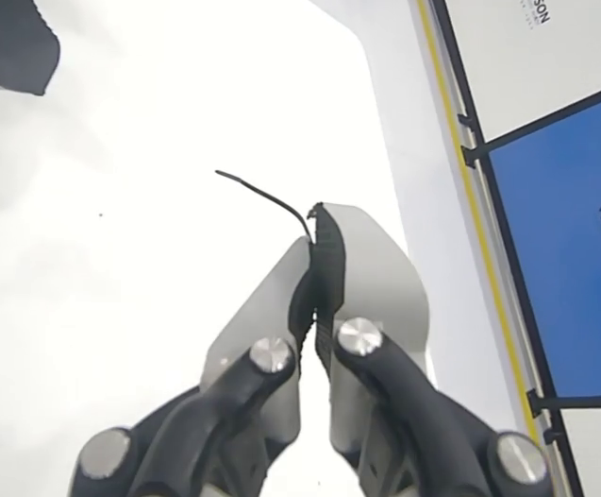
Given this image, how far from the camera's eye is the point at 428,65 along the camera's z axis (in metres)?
2.314

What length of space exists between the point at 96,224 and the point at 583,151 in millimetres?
2351

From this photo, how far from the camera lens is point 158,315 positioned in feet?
0.992

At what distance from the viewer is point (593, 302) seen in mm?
1966

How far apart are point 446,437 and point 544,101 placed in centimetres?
253.8

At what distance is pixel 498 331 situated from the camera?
6.806ft

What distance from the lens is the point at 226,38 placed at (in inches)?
16.53

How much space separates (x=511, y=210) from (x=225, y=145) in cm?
226.0

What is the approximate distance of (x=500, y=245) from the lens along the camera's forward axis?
7.614ft

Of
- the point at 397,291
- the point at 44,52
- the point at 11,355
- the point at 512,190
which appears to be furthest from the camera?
the point at 512,190

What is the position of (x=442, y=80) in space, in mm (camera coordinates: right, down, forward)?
(840, -961, 2384)

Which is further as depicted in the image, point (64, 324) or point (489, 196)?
point (489, 196)

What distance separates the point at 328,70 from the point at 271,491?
464 mm

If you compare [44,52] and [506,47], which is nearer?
[44,52]

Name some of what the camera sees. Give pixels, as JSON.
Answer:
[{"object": "thin black zip tie", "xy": [266, 194]}]

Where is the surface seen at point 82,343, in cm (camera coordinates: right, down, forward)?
(-13.0, 5.8, 26.5)

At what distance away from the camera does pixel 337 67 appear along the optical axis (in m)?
0.549

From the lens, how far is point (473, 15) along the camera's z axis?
94.38 inches
